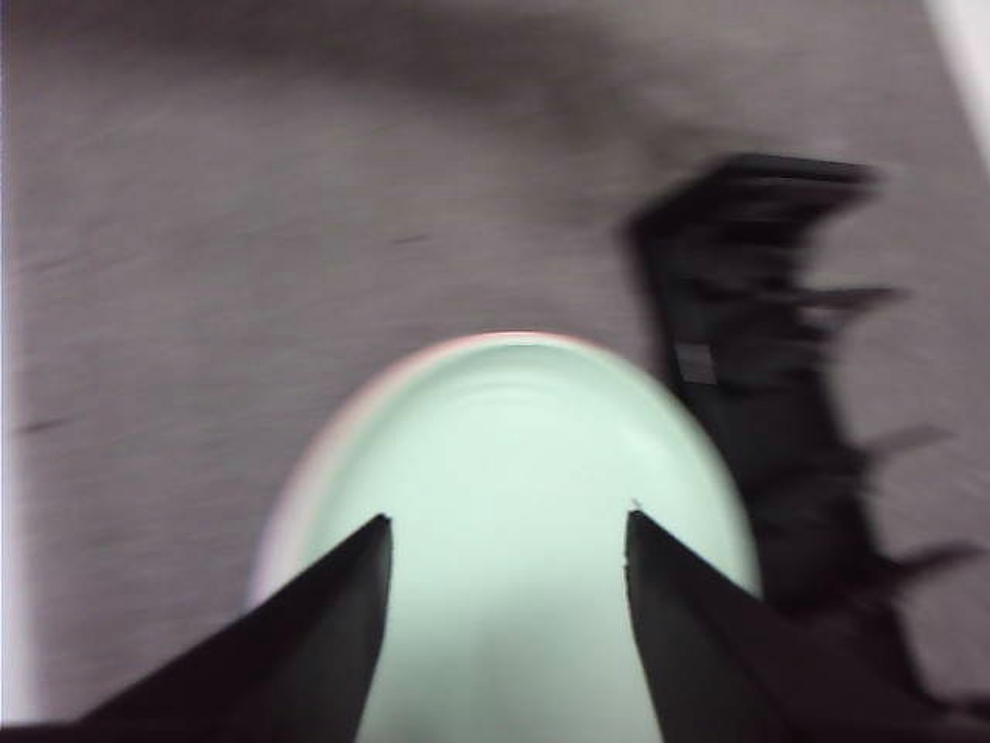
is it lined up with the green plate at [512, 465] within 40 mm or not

No

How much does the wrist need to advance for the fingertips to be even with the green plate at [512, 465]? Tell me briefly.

Something like 155 mm.

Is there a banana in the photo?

No, there isn't.

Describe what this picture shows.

A blurry view past two dark gripper fingers shows a pale green plate on a grey surface, with a black rack-like object with prongs beside it.

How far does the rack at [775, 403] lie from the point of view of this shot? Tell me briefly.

About 386 mm.

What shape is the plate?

The plate is round.

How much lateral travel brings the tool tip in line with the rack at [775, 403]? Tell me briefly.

For the rack at [775, 403]: 148 mm to the right.

